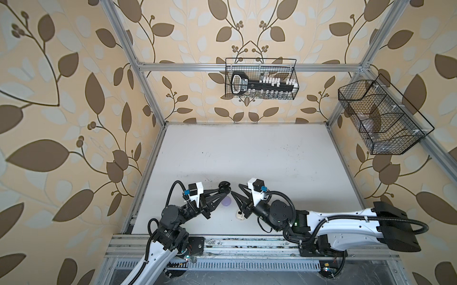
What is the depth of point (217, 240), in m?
0.77
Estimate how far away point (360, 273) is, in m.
0.69
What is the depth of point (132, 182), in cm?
94.1
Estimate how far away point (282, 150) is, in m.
1.09
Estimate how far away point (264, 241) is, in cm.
77.0
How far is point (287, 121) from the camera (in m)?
1.26
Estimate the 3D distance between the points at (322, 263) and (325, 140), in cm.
70.1
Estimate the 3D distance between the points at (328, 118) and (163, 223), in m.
1.19
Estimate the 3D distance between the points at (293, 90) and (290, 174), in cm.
45.2
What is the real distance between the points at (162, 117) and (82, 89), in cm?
59.2
